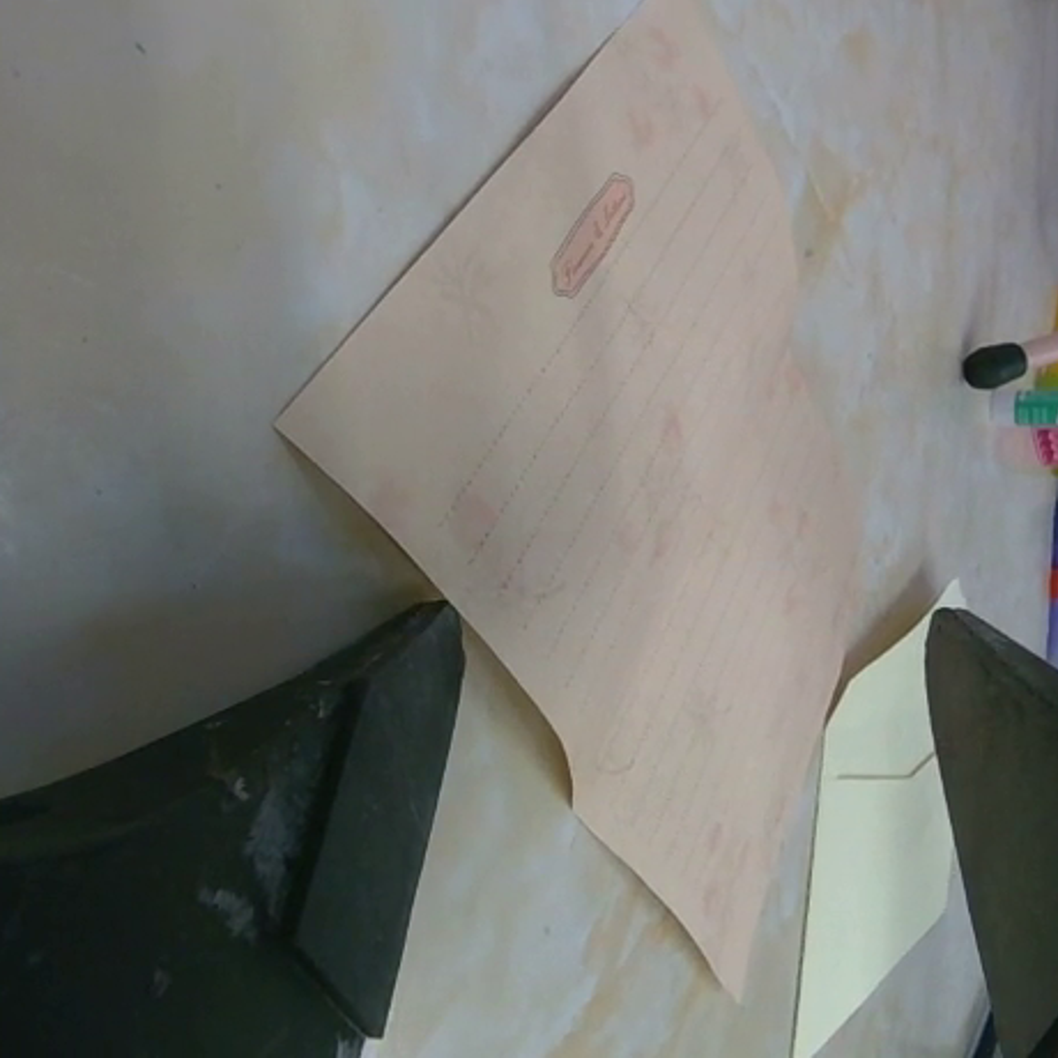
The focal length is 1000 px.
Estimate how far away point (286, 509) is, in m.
0.13
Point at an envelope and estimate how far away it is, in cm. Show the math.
Location: (884, 849)
Endpoints: (868, 995), (906, 636)
Apparent span = sqrt((906 - 868)**2 + (995 - 636)**2) = 361 px
Actual span ~ 14.2 cm
Depth = focal length * actual span / apparent span = 1000 * 14.2 / 361 = 39.3 cm
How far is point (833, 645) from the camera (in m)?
0.31
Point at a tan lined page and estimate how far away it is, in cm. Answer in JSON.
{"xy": [560, 415], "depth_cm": 17.8}
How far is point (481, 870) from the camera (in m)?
0.17
